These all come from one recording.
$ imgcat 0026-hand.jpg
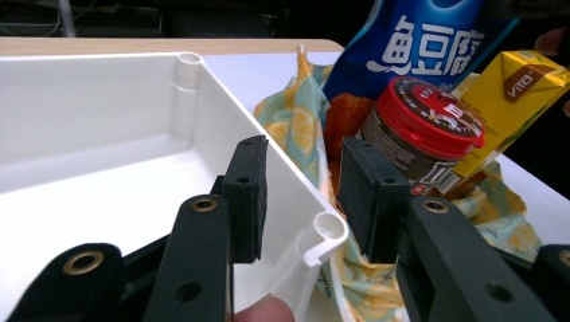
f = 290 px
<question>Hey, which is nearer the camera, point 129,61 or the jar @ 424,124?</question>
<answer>The jar @ 424,124</answer>
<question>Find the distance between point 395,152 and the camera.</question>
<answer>17 cm</answer>
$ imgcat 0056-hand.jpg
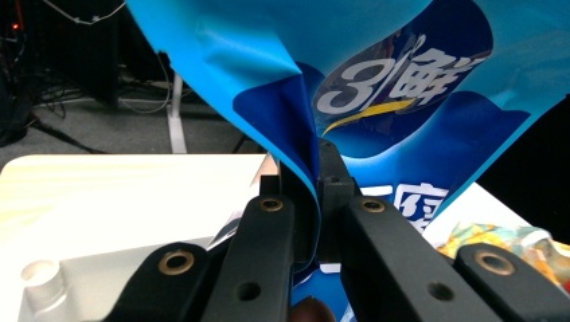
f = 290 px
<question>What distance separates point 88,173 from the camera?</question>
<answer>36 cm</answer>
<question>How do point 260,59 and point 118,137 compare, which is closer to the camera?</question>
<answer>Point 260,59</answer>
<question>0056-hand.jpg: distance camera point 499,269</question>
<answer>5 cm</answer>
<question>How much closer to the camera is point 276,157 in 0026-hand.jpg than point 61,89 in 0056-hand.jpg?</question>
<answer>138 cm</answer>
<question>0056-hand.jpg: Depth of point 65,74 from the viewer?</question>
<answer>147 cm</answer>
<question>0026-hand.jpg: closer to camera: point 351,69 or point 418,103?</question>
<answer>Point 418,103</answer>
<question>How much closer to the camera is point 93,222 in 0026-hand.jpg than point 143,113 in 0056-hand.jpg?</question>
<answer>146 cm</answer>
